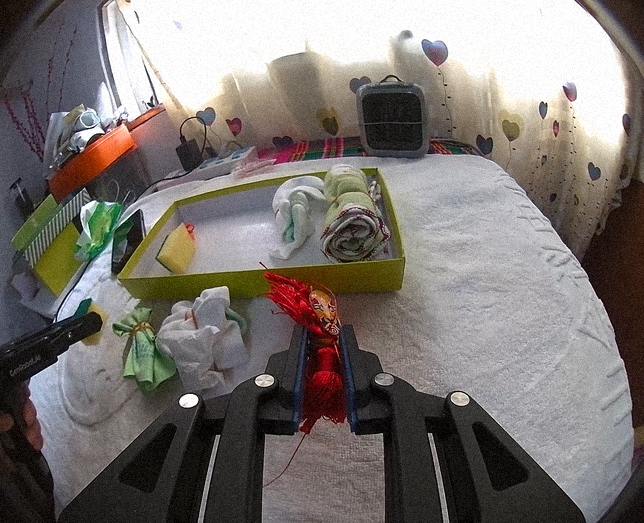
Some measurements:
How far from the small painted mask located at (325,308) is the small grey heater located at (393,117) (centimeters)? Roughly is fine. 35 centimetres
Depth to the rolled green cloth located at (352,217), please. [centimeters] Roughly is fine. 17 centimetres
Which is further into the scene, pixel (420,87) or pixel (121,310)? pixel (420,87)
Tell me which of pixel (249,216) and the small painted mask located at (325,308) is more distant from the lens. pixel (249,216)
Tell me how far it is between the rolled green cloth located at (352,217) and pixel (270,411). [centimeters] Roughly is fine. 14 centimetres
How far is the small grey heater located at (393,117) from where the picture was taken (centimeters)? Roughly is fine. 32 centimetres
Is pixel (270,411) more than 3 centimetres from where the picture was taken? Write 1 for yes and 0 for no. 1
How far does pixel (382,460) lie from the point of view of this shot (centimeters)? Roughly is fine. 10 centimetres
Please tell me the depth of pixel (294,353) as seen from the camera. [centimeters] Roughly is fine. 9 centimetres
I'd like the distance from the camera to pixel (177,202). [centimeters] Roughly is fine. 30 centimetres
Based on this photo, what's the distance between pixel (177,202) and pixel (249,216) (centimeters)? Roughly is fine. 12 centimetres
